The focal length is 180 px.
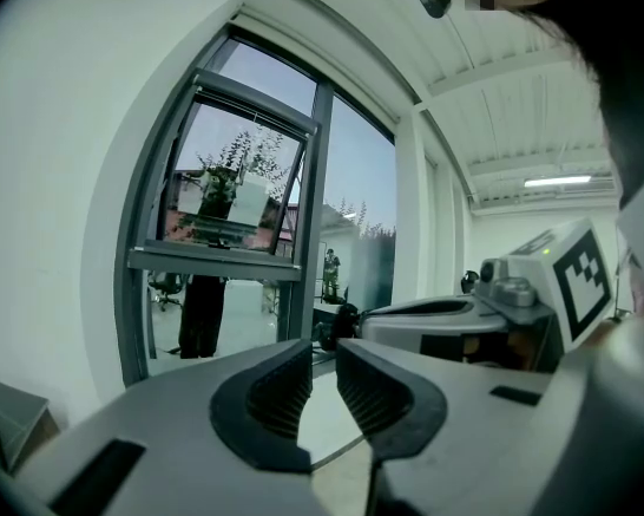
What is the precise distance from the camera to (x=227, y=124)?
0.653 m

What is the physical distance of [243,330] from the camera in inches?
33.32

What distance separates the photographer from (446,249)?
186.1cm

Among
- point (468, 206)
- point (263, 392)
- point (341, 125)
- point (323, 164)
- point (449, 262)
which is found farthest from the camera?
point (468, 206)

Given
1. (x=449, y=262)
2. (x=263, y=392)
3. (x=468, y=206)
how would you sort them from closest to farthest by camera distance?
1. (x=263, y=392)
2. (x=449, y=262)
3. (x=468, y=206)

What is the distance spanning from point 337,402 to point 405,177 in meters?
1.605

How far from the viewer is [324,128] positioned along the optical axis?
2.933 ft

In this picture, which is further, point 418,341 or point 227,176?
point 227,176

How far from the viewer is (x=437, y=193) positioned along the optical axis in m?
1.931

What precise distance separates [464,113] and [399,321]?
7.859ft

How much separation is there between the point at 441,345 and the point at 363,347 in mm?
49

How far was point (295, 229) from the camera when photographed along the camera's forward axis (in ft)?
2.854

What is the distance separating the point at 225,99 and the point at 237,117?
104mm

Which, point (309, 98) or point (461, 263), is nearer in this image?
point (309, 98)

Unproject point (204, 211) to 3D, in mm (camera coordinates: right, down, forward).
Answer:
(-493, -190, 653)

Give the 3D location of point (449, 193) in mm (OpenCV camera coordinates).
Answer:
(1575, -786, 1831)

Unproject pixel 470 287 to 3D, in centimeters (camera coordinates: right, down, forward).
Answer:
(204.3, 42.6, 203.9)

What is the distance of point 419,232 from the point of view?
1227mm

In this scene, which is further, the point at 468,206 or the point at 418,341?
the point at 468,206

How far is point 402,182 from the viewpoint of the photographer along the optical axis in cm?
132.6

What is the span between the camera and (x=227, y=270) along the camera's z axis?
674 millimetres

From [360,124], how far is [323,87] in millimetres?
462

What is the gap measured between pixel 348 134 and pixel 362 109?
1.068 ft
